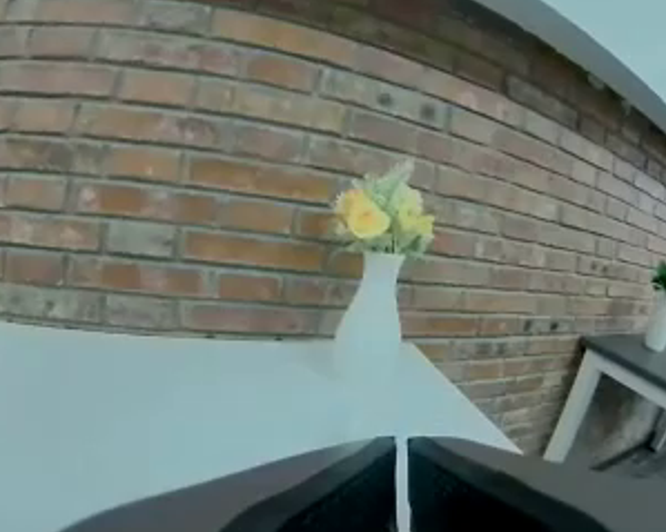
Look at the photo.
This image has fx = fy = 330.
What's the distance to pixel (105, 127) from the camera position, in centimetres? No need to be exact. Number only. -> 46
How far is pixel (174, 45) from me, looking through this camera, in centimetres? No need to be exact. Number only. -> 45
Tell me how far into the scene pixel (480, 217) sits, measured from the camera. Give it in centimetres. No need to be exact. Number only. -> 63
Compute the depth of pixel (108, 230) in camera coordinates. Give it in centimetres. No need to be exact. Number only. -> 49
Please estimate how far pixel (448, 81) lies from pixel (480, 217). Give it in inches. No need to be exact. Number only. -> 11
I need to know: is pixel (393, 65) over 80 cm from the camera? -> No
